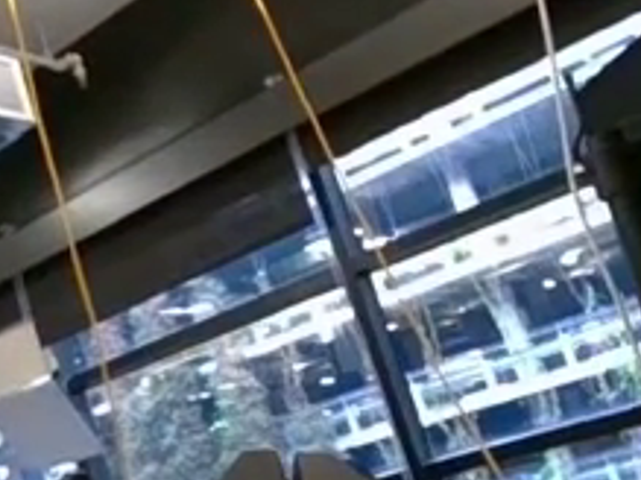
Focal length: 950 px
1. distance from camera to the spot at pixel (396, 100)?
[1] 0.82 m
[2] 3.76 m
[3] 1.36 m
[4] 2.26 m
[2] 3.76 m
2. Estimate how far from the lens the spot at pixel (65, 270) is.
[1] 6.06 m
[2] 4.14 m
[2] 4.14 m
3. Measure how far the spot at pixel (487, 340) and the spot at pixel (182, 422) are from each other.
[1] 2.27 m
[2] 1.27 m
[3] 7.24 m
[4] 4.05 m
[2] 1.27 m
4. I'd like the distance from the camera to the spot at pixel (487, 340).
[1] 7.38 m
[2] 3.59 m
[2] 3.59 m
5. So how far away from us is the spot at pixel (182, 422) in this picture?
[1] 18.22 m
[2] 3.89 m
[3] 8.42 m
[2] 3.89 m
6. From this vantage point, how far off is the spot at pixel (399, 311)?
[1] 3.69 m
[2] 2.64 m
[1] 3.69 m
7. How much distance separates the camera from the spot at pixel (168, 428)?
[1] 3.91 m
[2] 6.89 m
[1] 3.91 m
